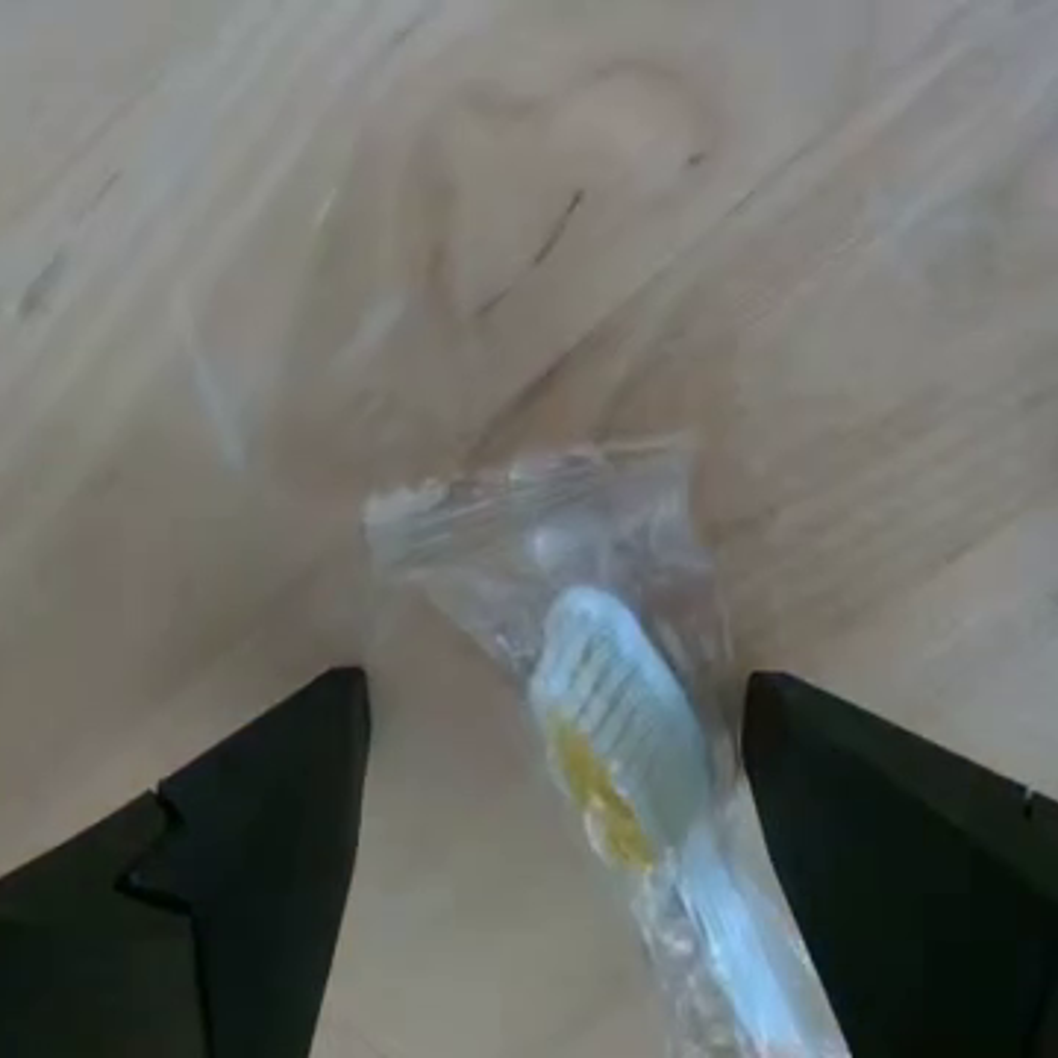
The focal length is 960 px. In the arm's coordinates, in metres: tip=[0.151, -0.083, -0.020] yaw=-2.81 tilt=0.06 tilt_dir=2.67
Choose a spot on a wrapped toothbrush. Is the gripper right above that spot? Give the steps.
Wrapped toothbrush: pixel (606, 736)
Where the gripper would land: (548, 703)
Offset right in the picture: about 0.005 m
Offset up in the picture: about 0.000 m
Picture right, in the arm's axes = (cos(yaw), sin(yaw)) = (cos(-2.81), sin(-2.81)) = (-0.946, -0.326)
Picture up, in the arm's axes = (-sin(yaw), cos(yaw)) = (0.326, -0.946)
Move = offset right * picture right + offset up * picture up = 0.005 * (-0.946, -0.326) + 0.000 * (0.326, -0.946) = (-0.005, -0.002) m
Goal = tip + move = (0.151, -0.083) + (-0.005, -0.002) = (0.146, -0.085) m
Distance to move = sqrt((-0.005)^2 + (-0.002)^2) = 0.005 m
Lined up (within 0.02 m)? 0.005 < 0.02, so yes
